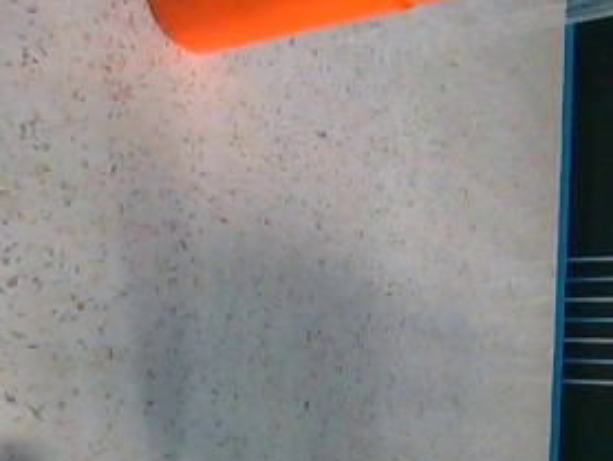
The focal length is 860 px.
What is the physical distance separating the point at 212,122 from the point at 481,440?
338mm

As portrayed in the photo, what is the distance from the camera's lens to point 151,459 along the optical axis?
302mm

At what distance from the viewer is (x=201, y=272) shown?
33.5cm

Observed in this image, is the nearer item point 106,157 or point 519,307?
point 106,157

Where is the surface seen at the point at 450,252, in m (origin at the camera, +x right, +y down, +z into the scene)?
(0.090, 0.015, 0.553)

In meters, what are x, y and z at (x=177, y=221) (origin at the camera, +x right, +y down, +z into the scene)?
(-0.049, -0.003, 0.324)

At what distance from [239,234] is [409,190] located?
0.171 meters

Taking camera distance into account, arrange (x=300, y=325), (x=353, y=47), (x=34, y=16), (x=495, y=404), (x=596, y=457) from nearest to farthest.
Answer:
(x=34, y=16)
(x=300, y=325)
(x=353, y=47)
(x=495, y=404)
(x=596, y=457)

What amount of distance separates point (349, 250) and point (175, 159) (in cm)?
13.9

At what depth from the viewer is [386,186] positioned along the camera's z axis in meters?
0.477

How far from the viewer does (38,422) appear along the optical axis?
0.849 ft

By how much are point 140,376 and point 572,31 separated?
67.2 centimetres

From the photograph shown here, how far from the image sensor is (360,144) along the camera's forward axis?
454 millimetres

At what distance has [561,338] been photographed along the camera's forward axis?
0.774 metres

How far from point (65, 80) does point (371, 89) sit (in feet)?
0.723

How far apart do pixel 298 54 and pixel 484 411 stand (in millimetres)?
301

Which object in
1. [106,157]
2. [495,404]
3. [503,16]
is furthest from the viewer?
[503,16]

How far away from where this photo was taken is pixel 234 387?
0.348 meters

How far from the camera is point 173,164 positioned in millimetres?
325

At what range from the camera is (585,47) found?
2.796 feet

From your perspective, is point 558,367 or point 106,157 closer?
point 106,157

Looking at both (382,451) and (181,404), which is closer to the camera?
(181,404)

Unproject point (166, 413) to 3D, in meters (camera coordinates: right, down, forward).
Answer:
(-0.052, 0.068, 0.311)
